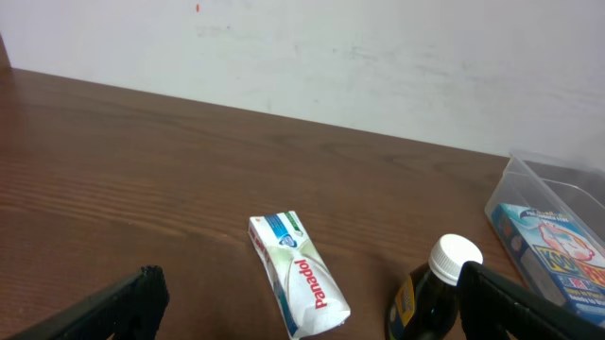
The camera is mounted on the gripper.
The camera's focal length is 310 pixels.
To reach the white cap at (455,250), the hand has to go right.
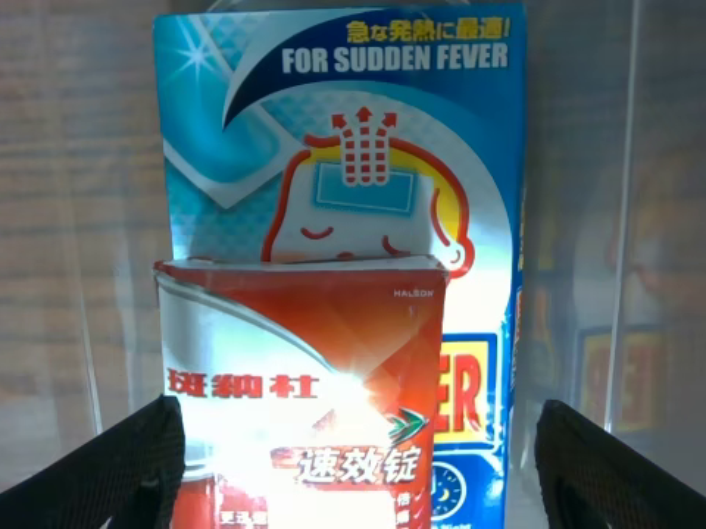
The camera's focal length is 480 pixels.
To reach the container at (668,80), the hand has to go right.
